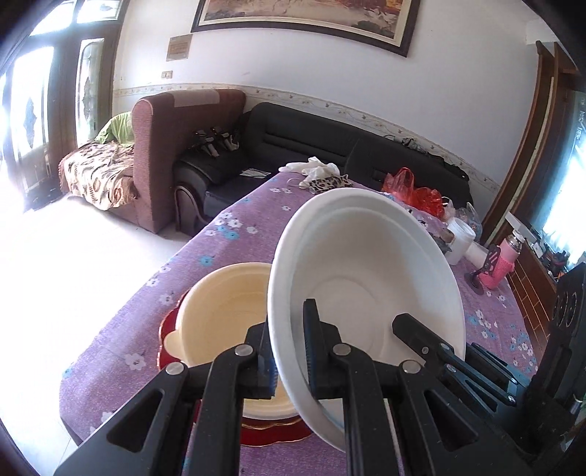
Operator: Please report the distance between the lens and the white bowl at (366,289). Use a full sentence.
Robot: Looking through the camera, the white bowl at (366,289) is about 163 millimeters away.
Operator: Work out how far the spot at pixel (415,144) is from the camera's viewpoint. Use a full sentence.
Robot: From where the picture was taken, the spot at pixel (415,144) is about 1403 millimeters away.
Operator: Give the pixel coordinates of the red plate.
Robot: (271,433)
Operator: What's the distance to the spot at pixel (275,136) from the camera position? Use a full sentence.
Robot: Relative to the camera, the spot at pixel (275,136) sits at a depth of 1481 millimeters.
